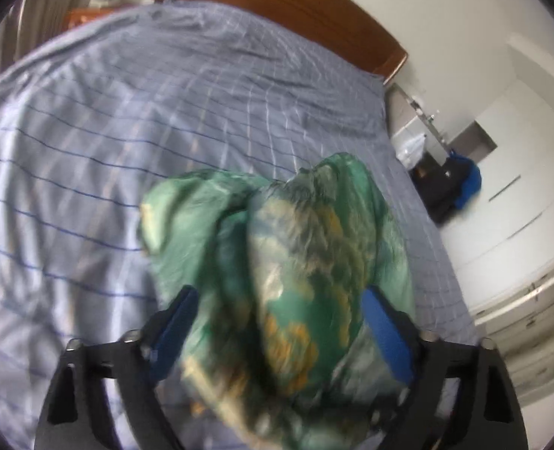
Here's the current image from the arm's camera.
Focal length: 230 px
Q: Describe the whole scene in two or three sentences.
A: A crumpled green cloth with a yellowish floral pattern lies on a bed covered with a grey-blue sheet marked with dark lines. Two dark gripper fingers with blue parts reach in from the bottom of the view. The room is tilted in the photo, with a brown wooden edge at the top and white surfaces and some dark items on the right.
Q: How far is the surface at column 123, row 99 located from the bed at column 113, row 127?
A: 8.5 centimeters
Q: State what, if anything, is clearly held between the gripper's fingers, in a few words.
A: Nothing clearly held; fingers open over the cloth
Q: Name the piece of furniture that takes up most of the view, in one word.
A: Bed
